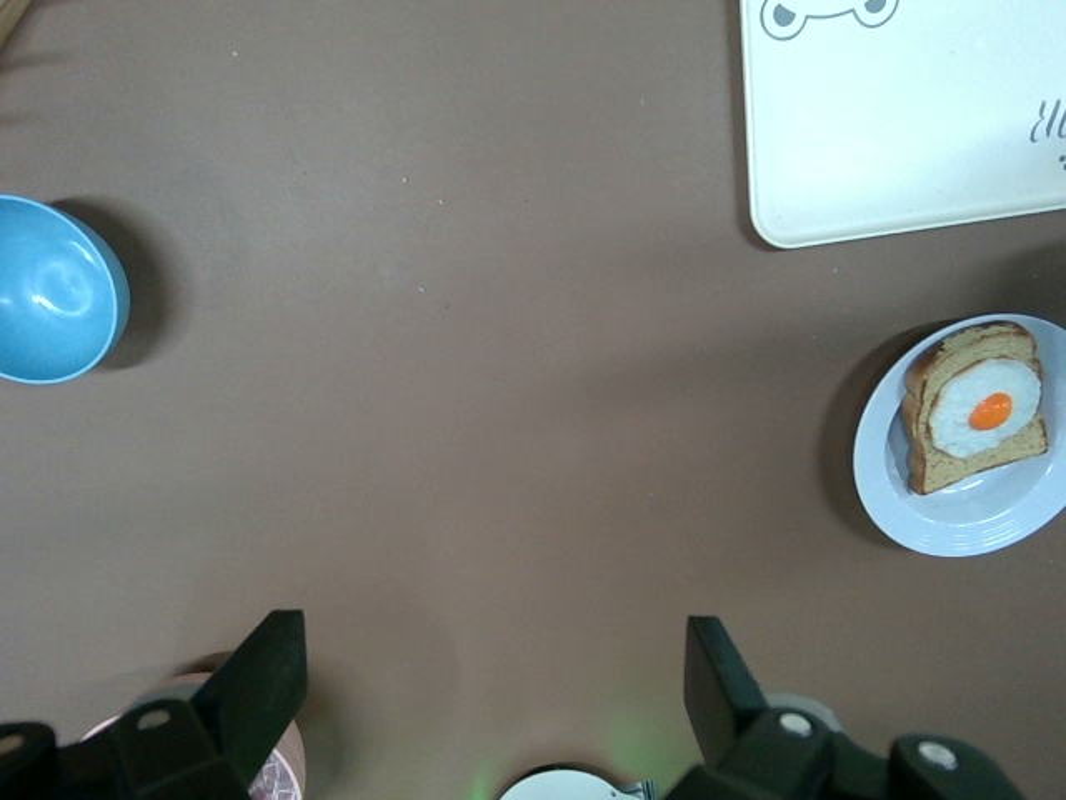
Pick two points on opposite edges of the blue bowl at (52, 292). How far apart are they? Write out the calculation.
Real size ≈ 12.7 cm
Edge pixels: (64, 212), (64, 380)
Size in the image = 380 − 212 = 168 px
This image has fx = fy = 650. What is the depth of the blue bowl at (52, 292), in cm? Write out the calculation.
Depth = focal length × real size ÷ size in the image = 650 × 12.7 ÷ 168 = 49.1 cm
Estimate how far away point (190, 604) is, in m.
0.596
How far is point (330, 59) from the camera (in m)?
0.476
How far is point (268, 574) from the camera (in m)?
0.591
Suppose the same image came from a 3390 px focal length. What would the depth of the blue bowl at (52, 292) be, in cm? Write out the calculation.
Depth = focal length × real size ÷ size in the image = 3390 × 12.7 ÷ 168 = 256.3 cm
